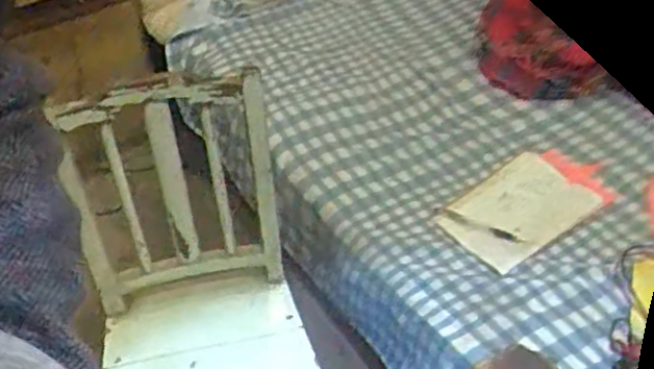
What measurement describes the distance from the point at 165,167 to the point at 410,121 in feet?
1.799

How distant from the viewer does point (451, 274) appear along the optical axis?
1058 mm

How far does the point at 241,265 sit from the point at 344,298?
0.281 meters

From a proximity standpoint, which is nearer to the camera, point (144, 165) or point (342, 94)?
point (144, 165)

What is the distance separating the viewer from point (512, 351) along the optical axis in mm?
738

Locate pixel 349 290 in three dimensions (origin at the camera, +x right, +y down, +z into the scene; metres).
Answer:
(0.041, 0.195, 1.230)

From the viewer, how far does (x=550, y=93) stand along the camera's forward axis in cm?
137.2

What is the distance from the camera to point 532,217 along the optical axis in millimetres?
1114

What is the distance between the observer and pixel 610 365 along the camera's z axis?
937 millimetres

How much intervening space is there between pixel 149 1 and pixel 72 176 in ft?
2.995

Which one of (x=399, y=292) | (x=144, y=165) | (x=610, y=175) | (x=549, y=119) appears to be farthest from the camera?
(x=549, y=119)

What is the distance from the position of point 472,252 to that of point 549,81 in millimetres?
503

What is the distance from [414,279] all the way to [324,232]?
0.736ft

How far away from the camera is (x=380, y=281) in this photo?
3.600 feet

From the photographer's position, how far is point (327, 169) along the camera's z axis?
1231mm

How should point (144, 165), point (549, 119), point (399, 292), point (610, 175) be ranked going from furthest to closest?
1. point (549, 119)
2. point (610, 175)
3. point (399, 292)
4. point (144, 165)

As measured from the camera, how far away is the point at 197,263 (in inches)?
41.44

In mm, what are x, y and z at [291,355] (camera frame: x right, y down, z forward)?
(-55, 260, 1012)

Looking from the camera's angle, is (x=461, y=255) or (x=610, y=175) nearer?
(x=461, y=255)

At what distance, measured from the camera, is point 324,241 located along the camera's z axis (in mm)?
1218

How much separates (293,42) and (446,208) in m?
0.561

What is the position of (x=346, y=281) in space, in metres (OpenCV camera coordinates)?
(0.035, 0.178, 1.220)
